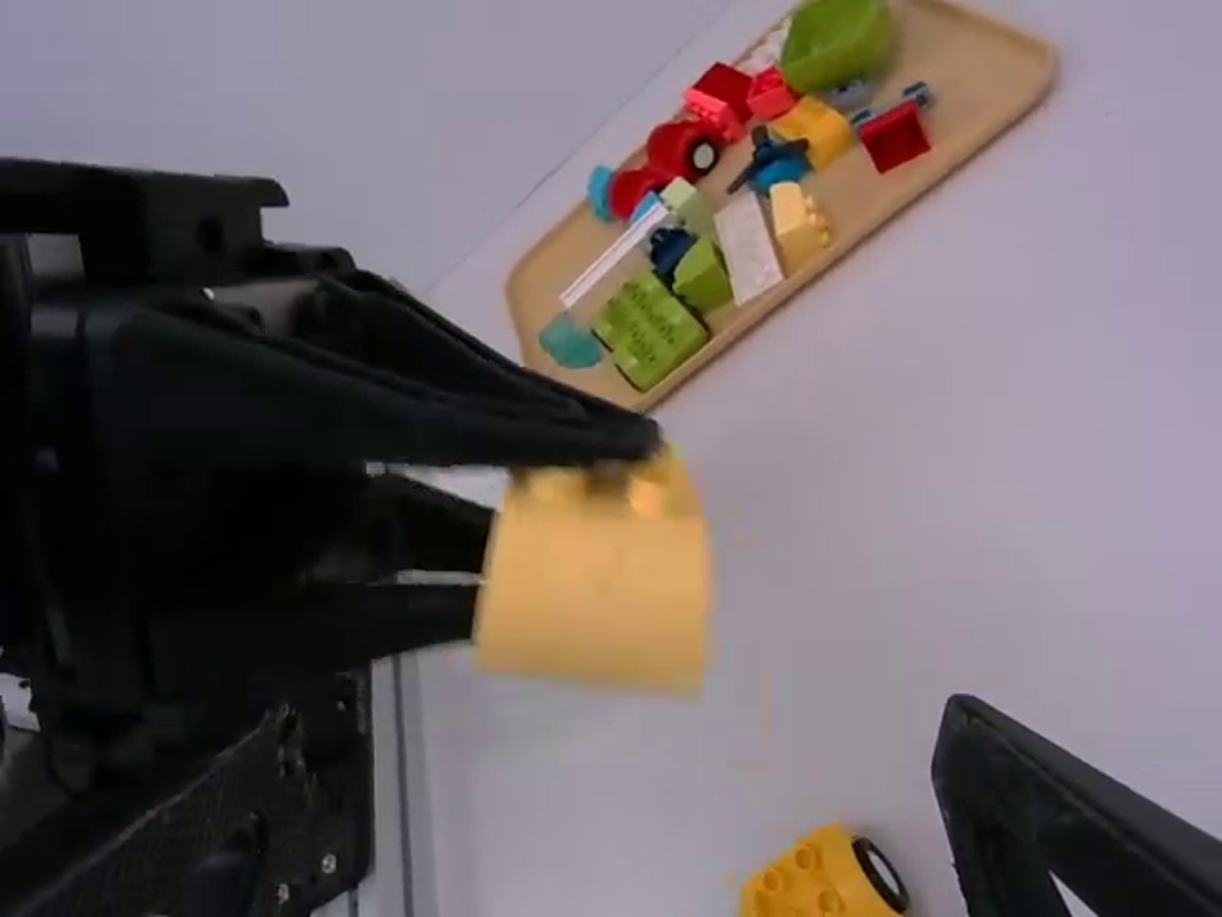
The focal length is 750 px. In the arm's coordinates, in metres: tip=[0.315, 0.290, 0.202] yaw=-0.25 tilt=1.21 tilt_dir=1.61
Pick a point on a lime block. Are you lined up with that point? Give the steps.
Lime block: at (648, 329)
Going straight down, the gripper lands: below the image
Gap right in the image ≈ -0.126 m
Gap up in the image ≈ 0.344 m
Image right, in the arm's axes = (cos(yaw), sin(yaw)) = (cos(-0.25), sin(-0.25)) = (0.969, -0.247)
Image up, in the arm's axes = (-sin(yaw), cos(yaw)) = (0.247, 0.969)
Move = gap right × image right + gap up × image up = -0.126 × (0.969, -0.247) + 0.344 × (0.247, 0.969) = (-0.037, 0.364) m
Goal = tip + move = (0.315, 0.290) + (-0.037, 0.364) = (0.278, 0.654) m
Distance to move = √((-0.037)² + 0.364²) = 0.366 m
Lined up (within 0.02 m)? 0.366 ≥ 0.02, so no
